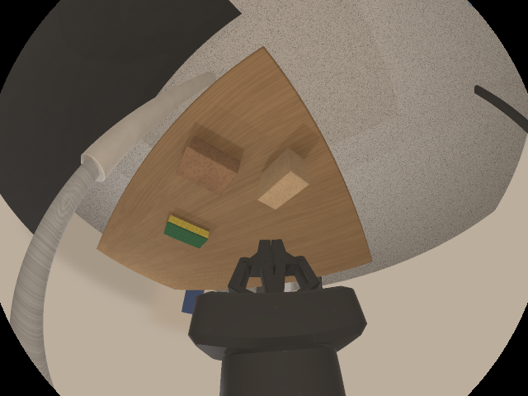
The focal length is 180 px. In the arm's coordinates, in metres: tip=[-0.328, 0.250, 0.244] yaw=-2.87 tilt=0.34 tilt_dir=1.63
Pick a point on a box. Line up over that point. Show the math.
Box: at (283, 179)
Where the gripper would land: (273, 149)
Gap right in the image ≈ 0.014 m
Gap up in the image ≈ -0.008 m
Image right, in the arm's axes = (cos(yaw), sin(yaw)) = (cos(-2.87), sin(-2.87)) = (-0.963, -0.268)
Image up, in the arm's axes = (-sin(yaw), cos(yaw)) = (0.268, -0.963)
Move = gap right × image right + gap up × image up = 0.014 × (-0.963, -0.268) + (-0.008) × (0.268, -0.963) = (-0.016, 0.004) m
Target = tip + move = (-0.328, 0.250) + (-0.016, 0.004) = (-0.344, 0.254) m
Distance to move = √((-0.016)² + 0.004²) = 0.016 m
Already lined up (within 0.02 m)? 0.016 < 0.02, so yes
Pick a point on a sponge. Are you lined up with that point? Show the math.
Sponge: at (186, 232)
Where the gripper would land: (273, 149)
Gap right in the image ≈ -0.206 m
Gap up in the image ≈ -0.221 m
Image right, in the arm's axes = (cos(yaw), sin(yaw)) = (cos(-2.87), sin(-2.87)) = (-0.963, -0.268)
Image up, in the arm's axes = (-sin(yaw), cos(yaw)) = (0.268, -0.963)
Move = gap right × image right + gap up × image up = -0.206 × (-0.963, -0.268) + (-0.221) × (0.268, -0.963) = (0.139, 0.268) m
Target = tip + move = (-0.328, 0.250) + (0.139, 0.268) = (-0.189, 0.518) m
Distance to move = √(0.139² + 0.268²) = 0.302 m
Lined up (within 0.02 m)? 0.302 ≥ 0.02, so no
